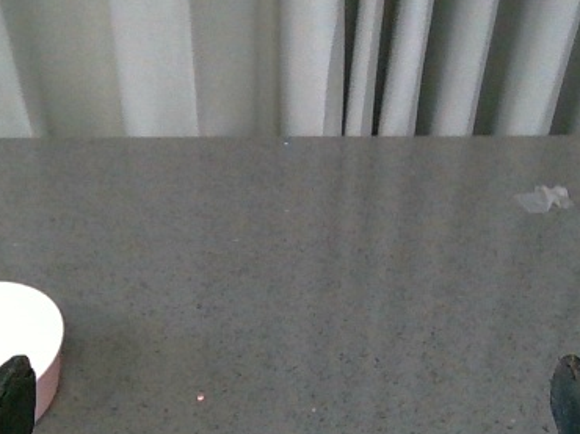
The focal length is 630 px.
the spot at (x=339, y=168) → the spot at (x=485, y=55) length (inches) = 7.6
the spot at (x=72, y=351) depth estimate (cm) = 41.0
